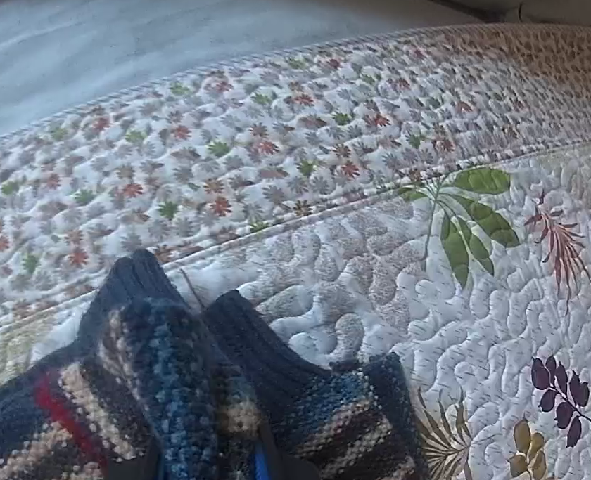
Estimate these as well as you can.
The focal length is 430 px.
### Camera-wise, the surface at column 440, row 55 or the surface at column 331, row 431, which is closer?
surface at column 331, row 431

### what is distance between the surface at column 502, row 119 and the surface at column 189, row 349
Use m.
0.411

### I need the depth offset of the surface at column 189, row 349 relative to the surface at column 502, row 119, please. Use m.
-0.291

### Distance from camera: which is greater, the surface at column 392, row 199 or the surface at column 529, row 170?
surface at column 529, row 170

